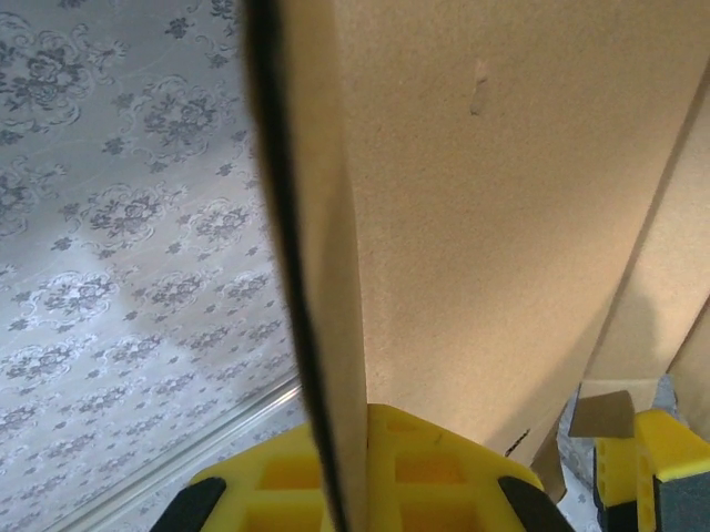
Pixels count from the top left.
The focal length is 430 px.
Find the distance between the spot at (71,124) and the camera.
[a] 26 centimeters
[b] 17 centimeters
a
Let me know the depth of the spot at (240,450).
[a] 25 centimeters
[b] 42 centimeters
[c] 71 centimeters
c
Say which is more distant from the camera: the spot at (72,221) or the spot at (202,269).
[a] the spot at (72,221)
[b] the spot at (202,269)
b
is the camera less than 20 centimeters away from the spot at (213,243)
[a] Yes
[b] No
b
